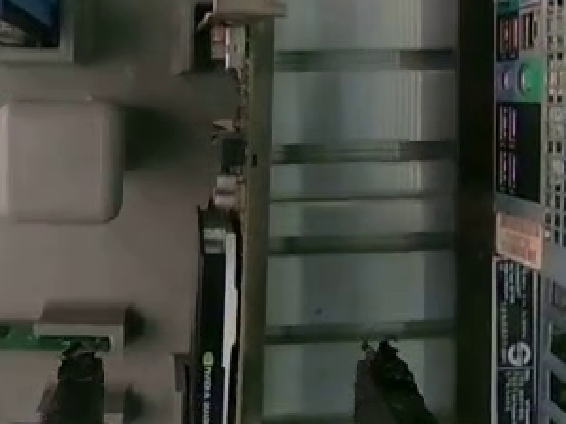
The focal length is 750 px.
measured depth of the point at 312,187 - 33cm
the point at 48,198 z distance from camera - 17cm
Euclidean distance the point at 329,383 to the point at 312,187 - 9cm
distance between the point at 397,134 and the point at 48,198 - 19cm
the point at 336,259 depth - 33cm
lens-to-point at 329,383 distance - 34cm
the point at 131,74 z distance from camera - 30cm
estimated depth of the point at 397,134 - 33cm
